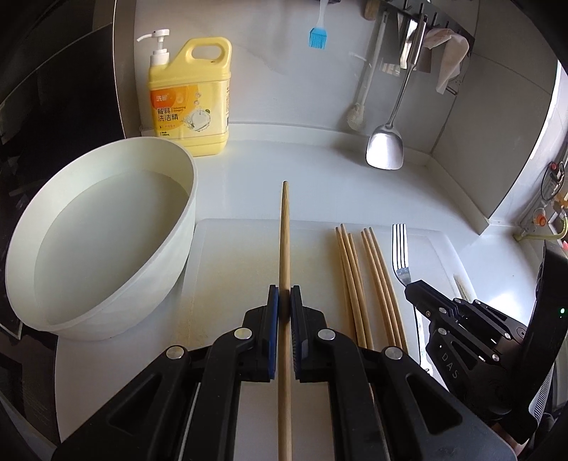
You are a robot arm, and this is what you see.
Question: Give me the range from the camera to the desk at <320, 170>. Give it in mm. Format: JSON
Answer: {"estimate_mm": 373}

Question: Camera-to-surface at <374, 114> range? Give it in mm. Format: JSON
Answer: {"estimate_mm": 399}

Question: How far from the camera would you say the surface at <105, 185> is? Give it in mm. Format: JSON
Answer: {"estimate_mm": 249}

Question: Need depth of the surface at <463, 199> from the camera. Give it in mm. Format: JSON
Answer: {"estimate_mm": 391}

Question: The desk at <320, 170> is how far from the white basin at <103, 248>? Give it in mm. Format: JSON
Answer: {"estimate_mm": 355}

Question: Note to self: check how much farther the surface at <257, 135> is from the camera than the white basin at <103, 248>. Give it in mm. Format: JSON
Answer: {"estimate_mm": 230}

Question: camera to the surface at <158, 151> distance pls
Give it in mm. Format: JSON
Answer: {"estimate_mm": 253}

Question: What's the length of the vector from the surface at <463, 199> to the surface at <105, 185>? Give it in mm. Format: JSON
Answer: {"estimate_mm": 730}

